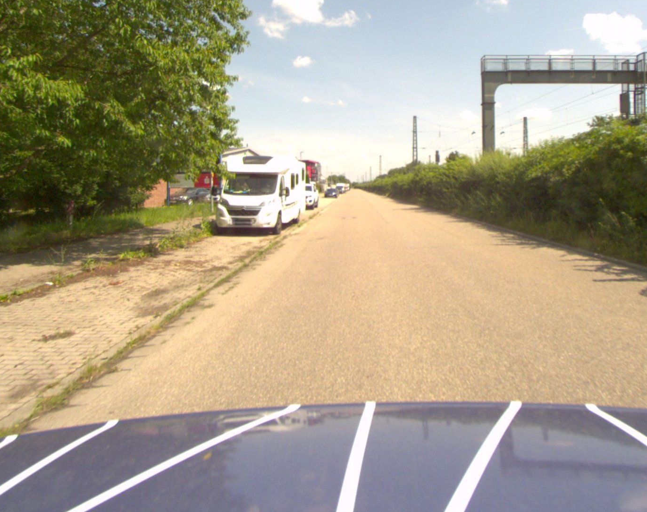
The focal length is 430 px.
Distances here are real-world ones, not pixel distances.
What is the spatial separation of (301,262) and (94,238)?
711 centimetres

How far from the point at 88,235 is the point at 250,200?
15.8ft

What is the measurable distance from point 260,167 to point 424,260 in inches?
314

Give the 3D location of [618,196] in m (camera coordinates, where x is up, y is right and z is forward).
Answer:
(1.25, 6.44, 8.58)

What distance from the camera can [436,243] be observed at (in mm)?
12026

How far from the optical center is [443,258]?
9.40m

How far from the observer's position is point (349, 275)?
8.33 metres

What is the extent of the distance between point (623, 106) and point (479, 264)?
25.5m

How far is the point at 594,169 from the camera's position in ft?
30.7

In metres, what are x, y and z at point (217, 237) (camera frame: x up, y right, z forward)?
(0.67, -3.35, 14.62)

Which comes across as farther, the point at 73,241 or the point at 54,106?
the point at 73,241

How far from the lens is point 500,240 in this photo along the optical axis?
12.0m

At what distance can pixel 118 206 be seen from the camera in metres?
25.1

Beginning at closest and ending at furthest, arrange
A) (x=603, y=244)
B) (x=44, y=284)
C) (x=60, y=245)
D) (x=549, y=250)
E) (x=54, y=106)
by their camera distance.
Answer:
(x=54, y=106) < (x=44, y=284) < (x=603, y=244) < (x=549, y=250) < (x=60, y=245)

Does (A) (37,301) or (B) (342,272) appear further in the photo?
(B) (342,272)

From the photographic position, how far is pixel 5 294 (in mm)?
7265

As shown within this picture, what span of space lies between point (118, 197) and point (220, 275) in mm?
18535

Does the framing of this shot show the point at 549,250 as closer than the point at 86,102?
No

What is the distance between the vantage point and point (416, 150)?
56.0m

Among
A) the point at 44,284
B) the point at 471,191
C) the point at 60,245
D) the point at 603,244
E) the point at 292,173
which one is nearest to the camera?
the point at 44,284

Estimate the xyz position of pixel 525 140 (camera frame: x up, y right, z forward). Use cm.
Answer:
(1574, 2788, 5448)

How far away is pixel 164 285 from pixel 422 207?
2400 cm

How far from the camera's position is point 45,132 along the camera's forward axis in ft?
25.5
